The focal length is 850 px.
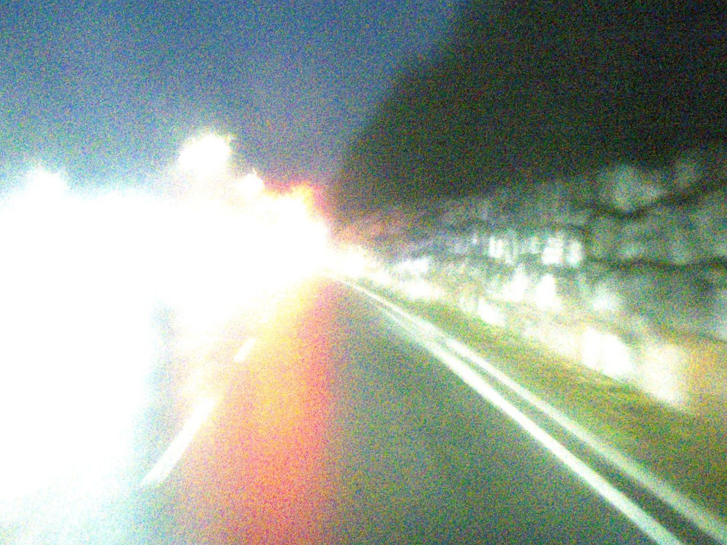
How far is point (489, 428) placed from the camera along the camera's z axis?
729 cm

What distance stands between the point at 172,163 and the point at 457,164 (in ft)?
86.5

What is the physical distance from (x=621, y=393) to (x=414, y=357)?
4.04 m

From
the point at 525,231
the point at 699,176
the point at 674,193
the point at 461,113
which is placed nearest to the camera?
the point at 699,176

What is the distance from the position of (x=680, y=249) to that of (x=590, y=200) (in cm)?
328

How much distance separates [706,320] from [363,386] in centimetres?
368

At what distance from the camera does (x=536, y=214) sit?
13894 mm

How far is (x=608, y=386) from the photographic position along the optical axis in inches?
345

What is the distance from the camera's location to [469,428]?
24.3ft

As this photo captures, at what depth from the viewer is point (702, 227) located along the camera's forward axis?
7638 millimetres

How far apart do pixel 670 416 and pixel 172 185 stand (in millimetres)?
50612

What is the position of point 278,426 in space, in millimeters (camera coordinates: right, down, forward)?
(-738, 1274, 7369)

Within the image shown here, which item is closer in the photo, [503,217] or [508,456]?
[508,456]

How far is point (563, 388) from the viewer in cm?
872

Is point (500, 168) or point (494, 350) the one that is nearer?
point (494, 350)

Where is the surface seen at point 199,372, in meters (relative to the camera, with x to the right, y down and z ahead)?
(-2.02, 1.17, 10.44)

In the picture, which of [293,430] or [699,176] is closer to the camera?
[293,430]

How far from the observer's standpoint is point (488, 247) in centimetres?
1738

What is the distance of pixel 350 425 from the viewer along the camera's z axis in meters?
7.55

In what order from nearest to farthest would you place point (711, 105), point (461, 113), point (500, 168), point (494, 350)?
point (494, 350)
point (711, 105)
point (500, 168)
point (461, 113)

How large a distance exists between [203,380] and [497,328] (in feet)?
20.7

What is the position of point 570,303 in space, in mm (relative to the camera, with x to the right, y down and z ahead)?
(2711, 386, 11156)

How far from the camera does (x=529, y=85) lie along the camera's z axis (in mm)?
28163
